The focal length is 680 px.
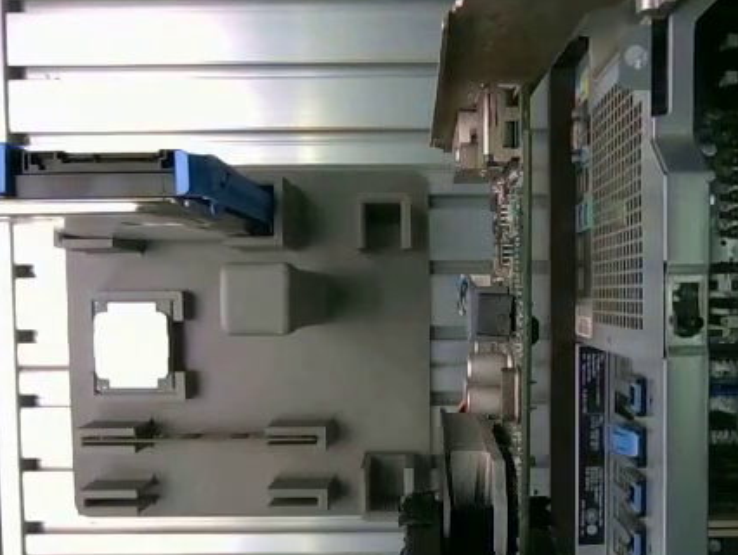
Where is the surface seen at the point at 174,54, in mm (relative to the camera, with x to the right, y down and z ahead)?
(-116, -134, 434)

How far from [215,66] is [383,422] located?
238 mm

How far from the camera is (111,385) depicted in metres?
0.411

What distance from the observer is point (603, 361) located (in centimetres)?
38.6

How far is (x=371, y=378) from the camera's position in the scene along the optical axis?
16.24 inches

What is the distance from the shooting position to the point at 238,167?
1.397ft

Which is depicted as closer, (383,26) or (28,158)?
(28,158)

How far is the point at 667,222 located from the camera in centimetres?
23.8

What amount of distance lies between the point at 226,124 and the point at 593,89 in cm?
21.7

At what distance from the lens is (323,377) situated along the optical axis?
0.415 m

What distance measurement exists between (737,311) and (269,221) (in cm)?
27.0

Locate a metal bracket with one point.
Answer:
[501, 6]

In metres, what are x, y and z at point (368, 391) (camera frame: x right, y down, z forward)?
(0.000, 0.069, 0.412)

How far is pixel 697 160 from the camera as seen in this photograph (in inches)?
9.52

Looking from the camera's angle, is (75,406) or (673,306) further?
(75,406)

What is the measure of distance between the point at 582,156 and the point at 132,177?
230 millimetres

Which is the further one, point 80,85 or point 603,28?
point 80,85

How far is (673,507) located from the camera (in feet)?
0.774
